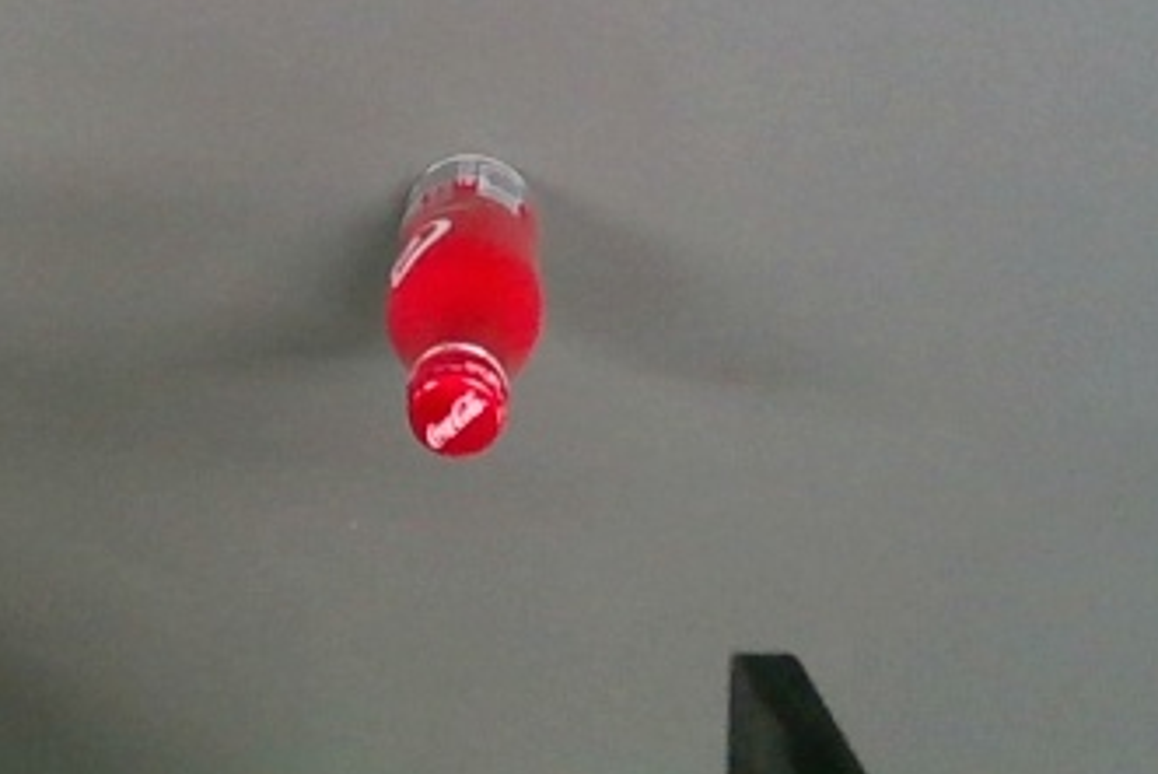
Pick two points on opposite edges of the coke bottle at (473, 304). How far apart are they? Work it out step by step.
Real span ~ 4.8 cm
Opposite edges: (390, 304), (540, 304)
Span in the image = 540 - 390 = 150 px
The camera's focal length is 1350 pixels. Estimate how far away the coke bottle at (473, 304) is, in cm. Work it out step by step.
Depth = focal length * real span / span in the image = 1350 * 4.8 / 150 = 43.2 cm
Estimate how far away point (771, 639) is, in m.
0.595
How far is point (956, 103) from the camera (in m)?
0.521
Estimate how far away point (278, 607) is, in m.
0.604
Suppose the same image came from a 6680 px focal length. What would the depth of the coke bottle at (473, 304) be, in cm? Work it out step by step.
Depth = focal length * real span / span in the image = 6680 * 4.8 / 150 = 213.8 cm
